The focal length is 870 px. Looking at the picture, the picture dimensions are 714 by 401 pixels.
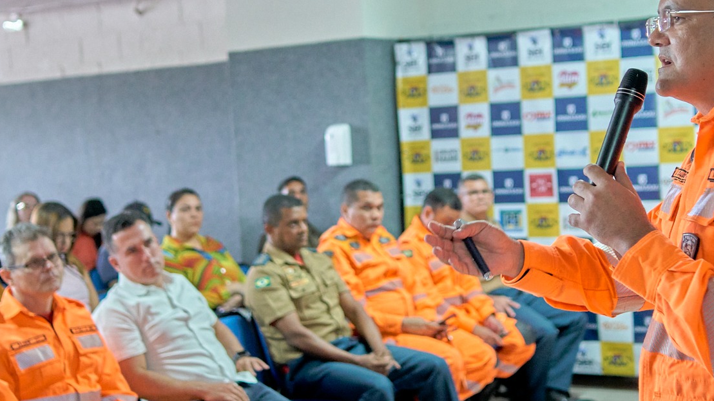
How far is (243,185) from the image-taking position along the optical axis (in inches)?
223

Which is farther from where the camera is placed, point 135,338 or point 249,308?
point 249,308

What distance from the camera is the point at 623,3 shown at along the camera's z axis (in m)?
5.15

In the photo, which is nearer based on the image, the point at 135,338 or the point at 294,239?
the point at 135,338

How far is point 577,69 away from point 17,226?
10.3 ft

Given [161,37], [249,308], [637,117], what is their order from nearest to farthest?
[249,308] → [637,117] → [161,37]

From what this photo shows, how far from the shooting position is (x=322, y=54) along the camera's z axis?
17.3 ft

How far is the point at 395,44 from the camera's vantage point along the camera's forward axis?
5320 mm

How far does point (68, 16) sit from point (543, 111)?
446 cm

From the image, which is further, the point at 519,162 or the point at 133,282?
the point at 519,162

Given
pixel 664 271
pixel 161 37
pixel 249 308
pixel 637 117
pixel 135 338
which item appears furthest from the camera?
pixel 161 37

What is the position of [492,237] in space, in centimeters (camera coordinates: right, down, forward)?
(22, 6, 138)

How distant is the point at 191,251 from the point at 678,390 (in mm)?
3915

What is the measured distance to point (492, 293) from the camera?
476cm

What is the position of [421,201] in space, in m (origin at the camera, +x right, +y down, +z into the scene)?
(0.40, 0.01, 5.33)

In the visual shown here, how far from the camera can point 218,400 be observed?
2.99 m

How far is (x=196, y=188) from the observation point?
6910mm

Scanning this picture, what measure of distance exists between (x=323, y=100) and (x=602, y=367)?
2.28 m

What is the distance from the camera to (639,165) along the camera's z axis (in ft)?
15.4

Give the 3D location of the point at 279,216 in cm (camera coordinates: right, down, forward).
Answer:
(-34, 7, 380)

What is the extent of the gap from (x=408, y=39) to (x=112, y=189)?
3.20 meters

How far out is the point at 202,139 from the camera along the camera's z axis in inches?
270

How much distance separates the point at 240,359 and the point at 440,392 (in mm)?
863
